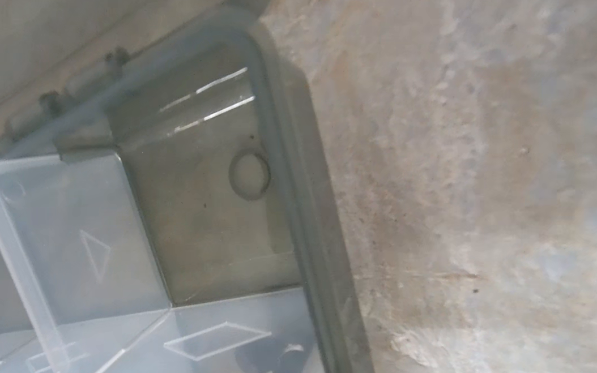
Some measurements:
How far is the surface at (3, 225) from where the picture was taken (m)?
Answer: 0.089
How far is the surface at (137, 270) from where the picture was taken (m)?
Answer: 0.129
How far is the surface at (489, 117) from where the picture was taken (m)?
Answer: 0.109
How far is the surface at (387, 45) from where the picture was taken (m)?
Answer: 0.112
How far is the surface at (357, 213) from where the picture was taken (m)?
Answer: 0.121
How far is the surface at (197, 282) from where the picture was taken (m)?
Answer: 0.140
